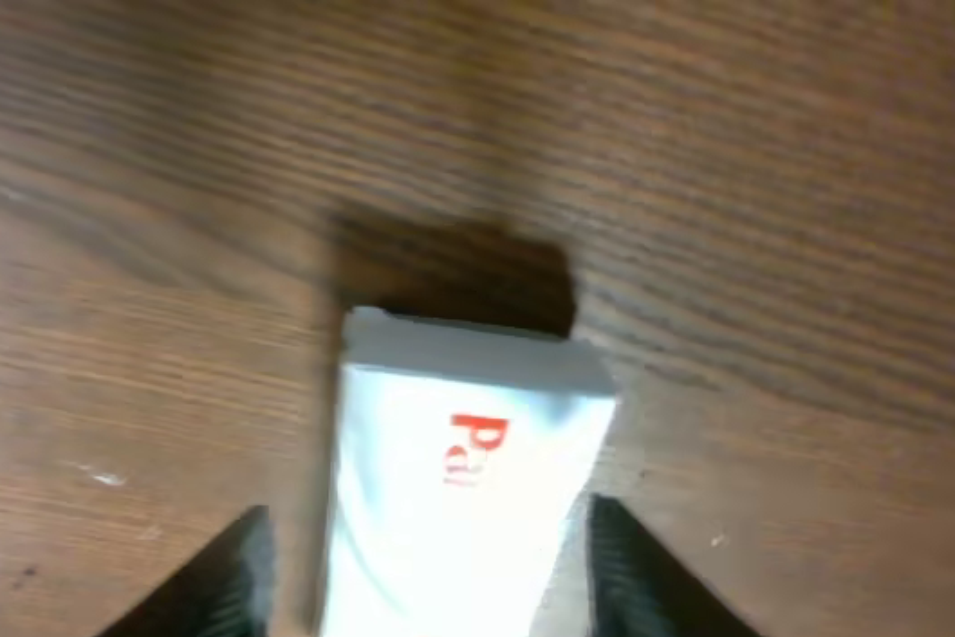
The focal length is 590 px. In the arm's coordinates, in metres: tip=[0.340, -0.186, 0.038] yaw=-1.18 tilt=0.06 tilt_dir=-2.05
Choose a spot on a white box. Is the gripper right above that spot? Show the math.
White box: at (466, 471)
Where the gripper would land: (404, 465)
Error right in the image ≈ 0.012 m
Error up in the image ≈ -0.003 m
Image right, in the arm's axes = (cos(yaw), sin(yaw)) = (cos(-1.18), sin(-1.18)) = (0.381, -0.925)
Image up, in the arm's axes = (-sin(yaw), cos(yaw)) = (0.925, 0.381)
Move = error right * image right + error up * image up = 0.012 * (0.381, -0.925) + (-0.003) * (0.925, 0.381) = (0.002, -0.012) m
Target = tip + move = (0.340, -0.186) + (0.002, -0.012) = (0.342, -0.198) m
Distance to move = sqrt(0.002^2 + (-0.012)^2) = 0.012 m
Lined up (within 0.02 m)? 0.012 < 0.02, so yes
